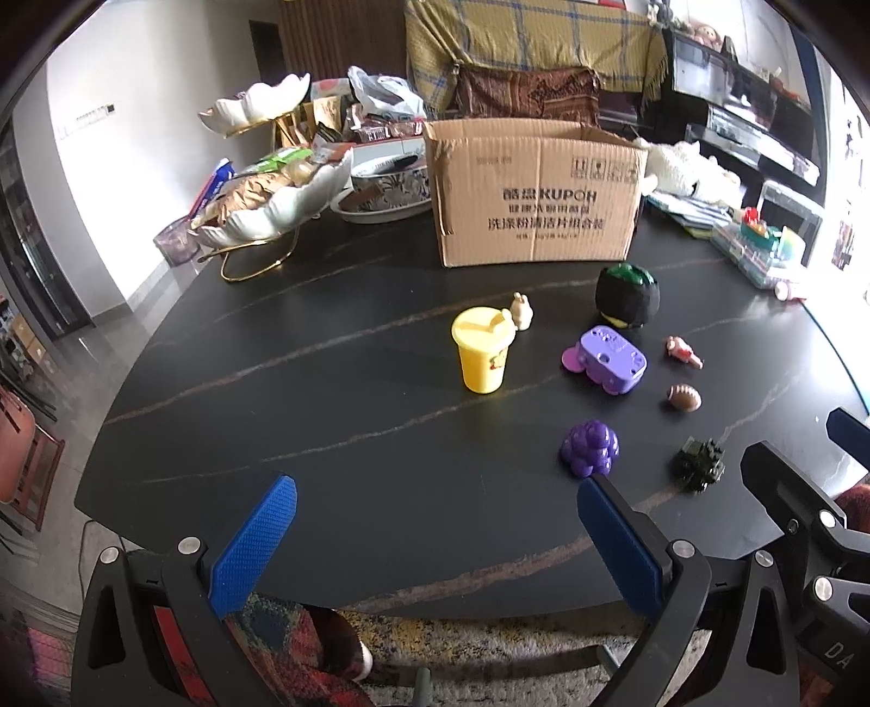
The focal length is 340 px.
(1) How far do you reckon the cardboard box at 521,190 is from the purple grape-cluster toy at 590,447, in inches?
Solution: As the crow flies, the cardboard box at 521,190 to the purple grape-cluster toy at 590,447 is 9.9 in.
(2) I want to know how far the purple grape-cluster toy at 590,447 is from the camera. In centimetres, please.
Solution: From the lens, the purple grape-cluster toy at 590,447 is about 19.1 cm away.
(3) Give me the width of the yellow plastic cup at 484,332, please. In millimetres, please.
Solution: The breadth of the yellow plastic cup at 484,332 is about 36 mm.
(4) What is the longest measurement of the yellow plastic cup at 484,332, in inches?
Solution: The longest visible dimension of the yellow plastic cup at 484,332 is 2.4 in.
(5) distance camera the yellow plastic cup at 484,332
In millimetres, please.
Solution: From the viewpoint of this photo, the yellow plastic cup at 484,332 is 219 mm away.
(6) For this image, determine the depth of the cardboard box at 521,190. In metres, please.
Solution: The cardboard box at 521,190 is at a depth of 0.290 m.
